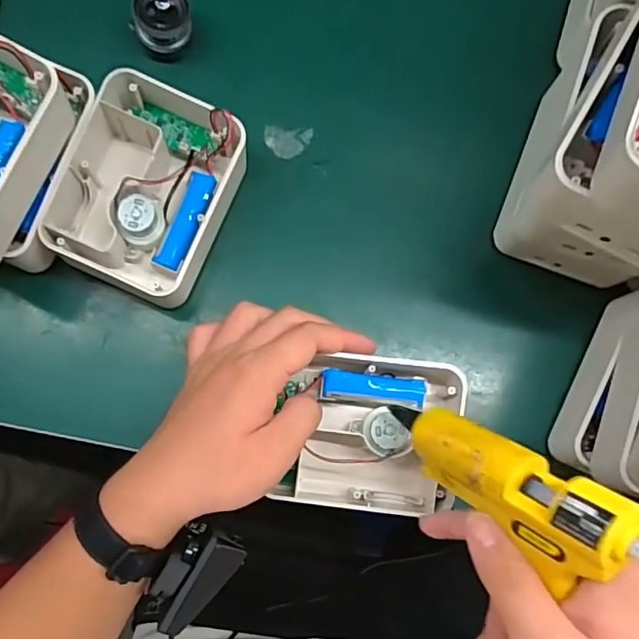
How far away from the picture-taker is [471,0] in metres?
0.469

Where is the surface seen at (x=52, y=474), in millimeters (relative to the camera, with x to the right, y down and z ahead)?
(-295, 173, 547)

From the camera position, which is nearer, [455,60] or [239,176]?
[239,176]

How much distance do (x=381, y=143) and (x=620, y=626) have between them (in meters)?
0.334

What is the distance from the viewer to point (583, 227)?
312 mm

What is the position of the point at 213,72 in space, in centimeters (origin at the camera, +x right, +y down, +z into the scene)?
(-7.9, -17.1, 42.8)

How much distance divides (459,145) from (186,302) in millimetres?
221

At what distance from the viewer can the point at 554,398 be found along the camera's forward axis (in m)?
0.393

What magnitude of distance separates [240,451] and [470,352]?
0.193m

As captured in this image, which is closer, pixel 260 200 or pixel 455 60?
pixel 260 200

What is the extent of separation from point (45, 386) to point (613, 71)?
39.0 cm

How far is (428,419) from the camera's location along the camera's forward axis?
0.947ft

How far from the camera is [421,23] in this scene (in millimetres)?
465

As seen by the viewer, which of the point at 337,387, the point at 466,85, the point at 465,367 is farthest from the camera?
the point at 466,85

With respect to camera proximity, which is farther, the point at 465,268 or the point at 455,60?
the point at 455,60

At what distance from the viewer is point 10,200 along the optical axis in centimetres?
32.6

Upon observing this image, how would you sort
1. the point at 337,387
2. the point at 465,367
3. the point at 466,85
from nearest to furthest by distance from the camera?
the point at 337,387
the point at 465,367
the point at 466,85

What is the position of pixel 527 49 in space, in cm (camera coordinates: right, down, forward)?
(14.7, -18.4, 44.5)

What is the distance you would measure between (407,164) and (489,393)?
17.4 centimetres

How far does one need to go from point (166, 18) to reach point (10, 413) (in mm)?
295

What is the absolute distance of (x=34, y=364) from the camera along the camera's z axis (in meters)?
0.383

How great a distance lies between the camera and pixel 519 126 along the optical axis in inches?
16.38

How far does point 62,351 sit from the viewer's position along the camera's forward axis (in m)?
0.380
